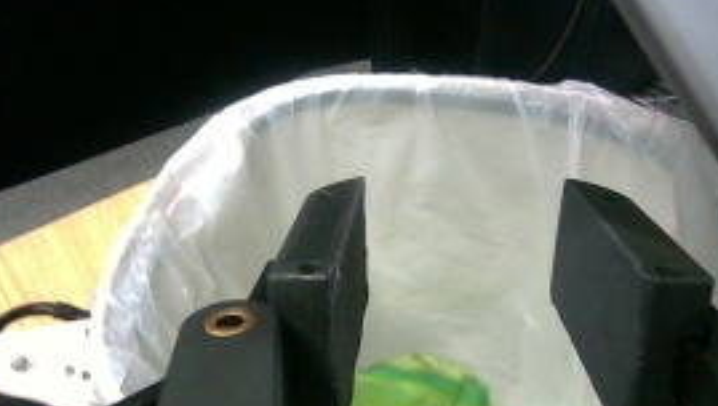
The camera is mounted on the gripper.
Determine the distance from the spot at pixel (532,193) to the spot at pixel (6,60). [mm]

1455 mm

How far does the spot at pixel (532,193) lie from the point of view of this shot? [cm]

26.5 cm

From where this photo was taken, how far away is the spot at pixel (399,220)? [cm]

30.3 cm

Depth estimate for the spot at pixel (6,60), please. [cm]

137.9 cm

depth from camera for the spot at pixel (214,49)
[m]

1.723 m

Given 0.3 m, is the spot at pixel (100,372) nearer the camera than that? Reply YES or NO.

YES

